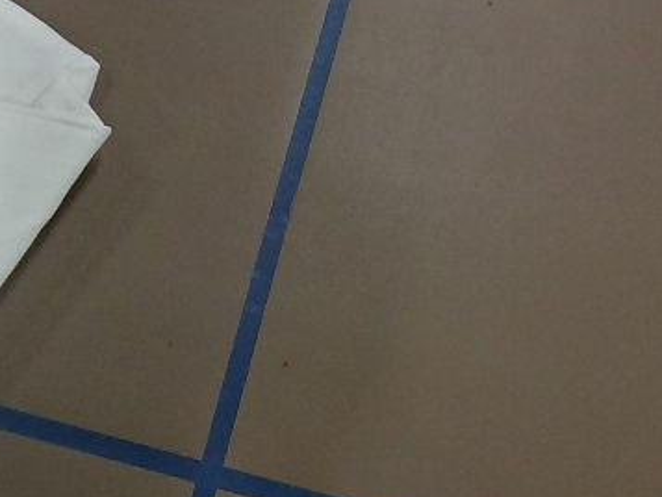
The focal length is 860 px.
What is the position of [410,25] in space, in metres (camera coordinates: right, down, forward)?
(0.040, -0.114, 0.444)

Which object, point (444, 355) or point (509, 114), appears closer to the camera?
point (444, 355)

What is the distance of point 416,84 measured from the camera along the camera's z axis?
0.437 m

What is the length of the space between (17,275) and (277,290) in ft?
0.400

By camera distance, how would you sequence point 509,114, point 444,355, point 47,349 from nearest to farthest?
point 47,349, point 444,355, point 509,114

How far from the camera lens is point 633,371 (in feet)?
1.380

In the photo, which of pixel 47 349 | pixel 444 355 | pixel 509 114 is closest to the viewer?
pixel 47 349

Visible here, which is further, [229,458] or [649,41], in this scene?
[649,41]

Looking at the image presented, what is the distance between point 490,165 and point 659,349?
0.117 meters

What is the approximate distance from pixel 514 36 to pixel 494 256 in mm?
117

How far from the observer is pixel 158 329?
39.2 cm

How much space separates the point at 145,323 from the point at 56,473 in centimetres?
7.7

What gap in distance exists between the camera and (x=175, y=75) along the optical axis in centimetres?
42.0

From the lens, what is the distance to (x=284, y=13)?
1.429 ft

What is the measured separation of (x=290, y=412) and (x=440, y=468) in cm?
7.2

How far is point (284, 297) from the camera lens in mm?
404

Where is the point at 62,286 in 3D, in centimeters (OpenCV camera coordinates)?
(-12.5, 1.8, 39.0)

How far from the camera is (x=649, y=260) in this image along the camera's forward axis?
434 mm

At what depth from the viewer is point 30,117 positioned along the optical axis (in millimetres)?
402

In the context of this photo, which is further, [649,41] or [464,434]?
[649,41]

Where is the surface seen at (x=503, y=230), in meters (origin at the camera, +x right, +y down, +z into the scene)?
(0.083, -0.009, 0.427)

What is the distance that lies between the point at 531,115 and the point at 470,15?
0.061 metres

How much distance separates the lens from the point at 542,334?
0.418 m
